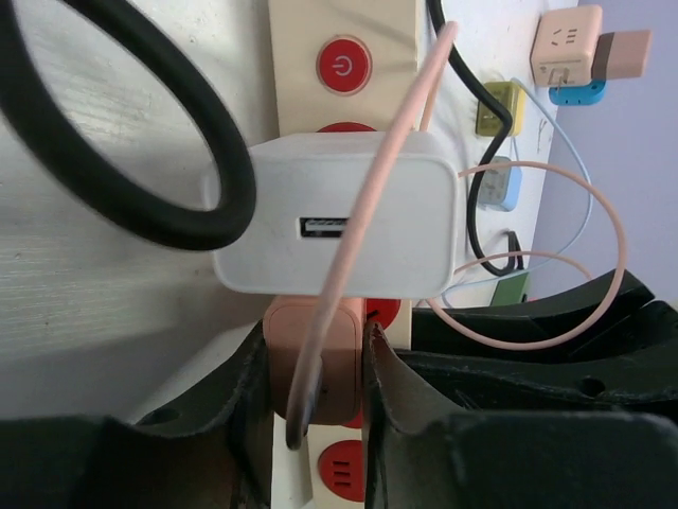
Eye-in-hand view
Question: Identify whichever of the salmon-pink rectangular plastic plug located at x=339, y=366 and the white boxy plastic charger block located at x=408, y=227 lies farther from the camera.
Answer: Checking the salmon-pink rectangular plastic plug located at x=339, y=366 against the white boxy plastic charger block located at x=408, y=227, the farther from the camera turns out to be the salmon-pink rectangular plastic plug.

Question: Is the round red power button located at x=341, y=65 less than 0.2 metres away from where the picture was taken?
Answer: yes

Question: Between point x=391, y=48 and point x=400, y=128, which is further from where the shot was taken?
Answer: Of the two, point x=400, y=128 and point x=391, y=48, the farther is point x=391, y=48.

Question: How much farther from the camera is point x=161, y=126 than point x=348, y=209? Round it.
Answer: The difference in camera distance, point x=161, y=126 minus point x=348, y=209, is 0.02 metres.

